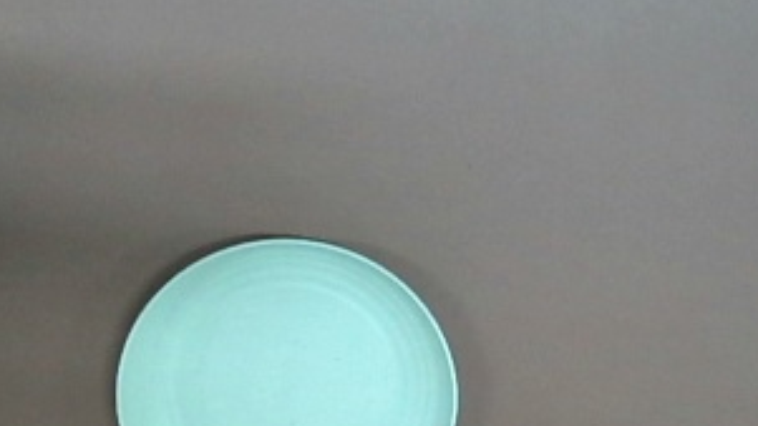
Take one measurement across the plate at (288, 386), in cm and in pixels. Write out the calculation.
Physical span ≈ 22.3 cm
Opposite edges: (117, 397), (457, 397)
Span in pixels = 457 - 117 = 340 px
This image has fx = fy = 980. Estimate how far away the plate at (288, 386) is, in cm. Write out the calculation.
Distance from the camera = focal length * physical span / span in pixels = 980 * 22.3 / 340 = 64.3 cm
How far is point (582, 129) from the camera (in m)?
0.620
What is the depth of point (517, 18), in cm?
60.2
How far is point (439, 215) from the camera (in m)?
0.633
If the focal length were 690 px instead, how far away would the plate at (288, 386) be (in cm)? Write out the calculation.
Distance from the camera = focal length * physical span / span in pixels = 690 * 22.3 / 340 = 45.3 cm
